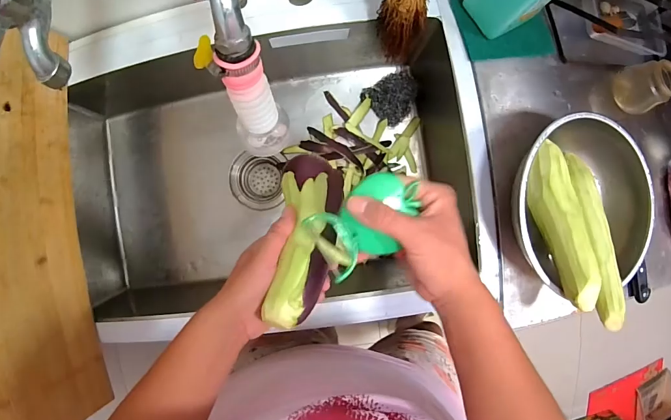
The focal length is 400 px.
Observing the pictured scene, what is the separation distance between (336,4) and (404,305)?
0.416 meters

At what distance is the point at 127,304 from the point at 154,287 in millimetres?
69

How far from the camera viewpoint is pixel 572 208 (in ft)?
1.378

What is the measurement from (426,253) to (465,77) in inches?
12.89

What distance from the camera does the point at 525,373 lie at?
0.891 ft

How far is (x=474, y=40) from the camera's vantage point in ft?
1.631

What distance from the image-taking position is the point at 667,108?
1.773 ft

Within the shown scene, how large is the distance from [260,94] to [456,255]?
7.17 inches

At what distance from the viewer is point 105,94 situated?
0.653 metres

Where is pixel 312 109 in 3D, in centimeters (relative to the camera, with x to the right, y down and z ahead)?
(-3.9, -17.6, 69.2)

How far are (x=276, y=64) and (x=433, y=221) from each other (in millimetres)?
471

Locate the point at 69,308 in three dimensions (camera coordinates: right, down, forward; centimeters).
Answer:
(-35.4, 13.1, 43.8)

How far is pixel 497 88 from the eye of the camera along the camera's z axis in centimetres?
50.3

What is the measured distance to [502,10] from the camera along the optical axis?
43.4 cm

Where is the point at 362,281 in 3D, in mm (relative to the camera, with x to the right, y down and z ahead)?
(43, 112, 625)

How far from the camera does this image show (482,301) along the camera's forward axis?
0.954 ft

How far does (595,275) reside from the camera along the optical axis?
0.388 meters
